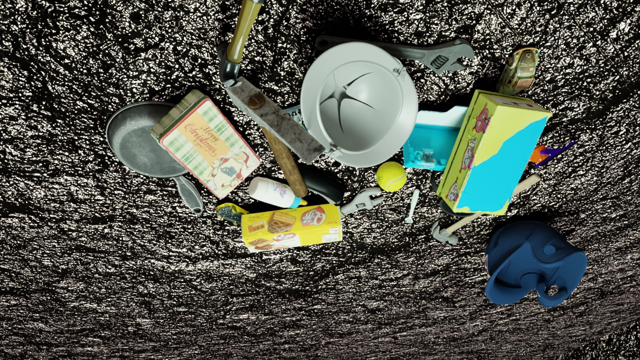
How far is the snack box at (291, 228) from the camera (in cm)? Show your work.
Endpoints: (242, 234), (341, 221)
Real size ~ 23.8 cm
Apparent size = sqrt((341 - 242)**2 + (234 - 221)**2) = 100 px
Focal length ~ 460 px
Distance from the camera = focal length * real size / apparent size = 460 * 23.8 / 100 = 109.5 cm
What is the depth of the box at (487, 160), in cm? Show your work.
Endpoints: (514, 95), (467, 213)
Real size ~ 23.5 cm
Apparent size = sqrt((514 - 467)**2 + (213 - 95)**2) = 127 px
Distance from the camera = focal length * real size / apparent size = 460 * 23.5 / 127 = 85.1 cm
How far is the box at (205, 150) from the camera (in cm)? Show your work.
Endpoints: (172, 108), (242, 182)
Real size ~ 18.4 cm
Apparent size = sqrt((242 - 172)**2 + (182 - 108)**2) = 102 px
Distance from the camera = focal length * real size / apparent size = 460 * 18.4 / 102 = 83.0 cm
